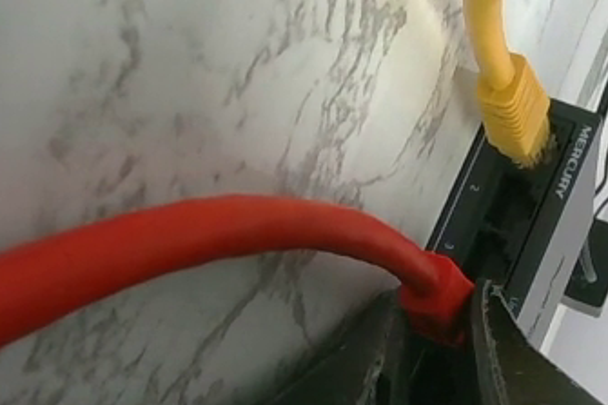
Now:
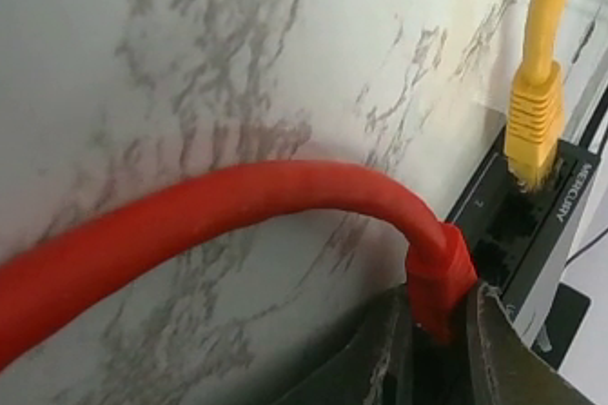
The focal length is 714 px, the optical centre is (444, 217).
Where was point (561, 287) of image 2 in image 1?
[598, 223]
